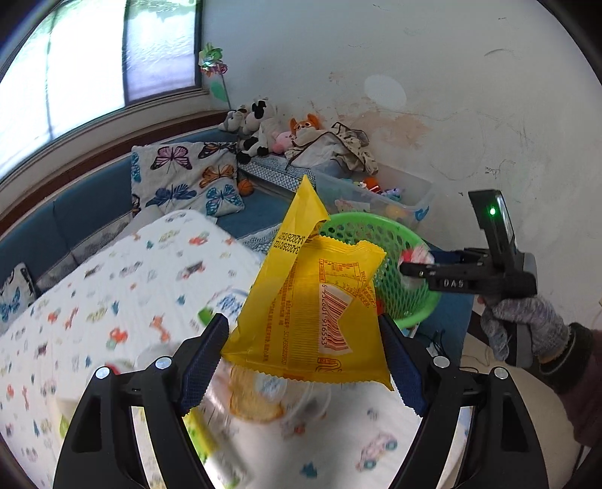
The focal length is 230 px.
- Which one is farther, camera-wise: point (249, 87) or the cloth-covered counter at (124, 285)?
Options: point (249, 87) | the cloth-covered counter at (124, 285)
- point (249, 87)
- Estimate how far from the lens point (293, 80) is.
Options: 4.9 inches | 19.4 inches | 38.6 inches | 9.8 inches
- 38.6 inches
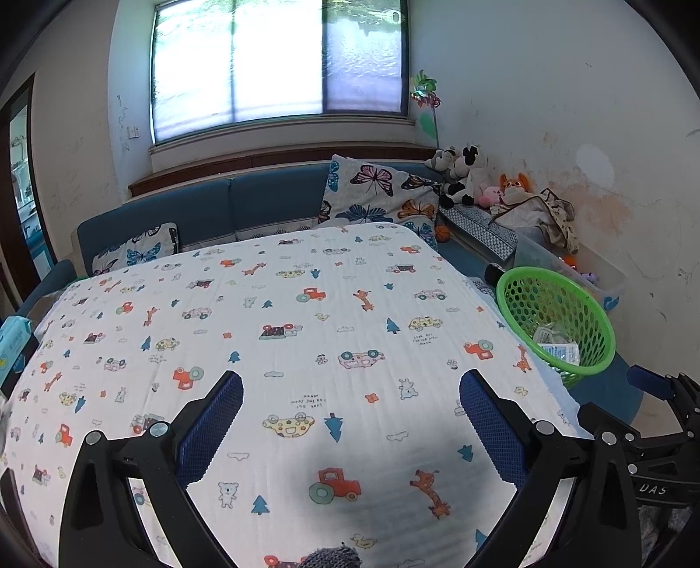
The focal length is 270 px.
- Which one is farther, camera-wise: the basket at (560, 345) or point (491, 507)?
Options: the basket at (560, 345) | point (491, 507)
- the basket at (560, 345)
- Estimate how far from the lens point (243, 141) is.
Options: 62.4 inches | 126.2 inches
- 62.4 inches
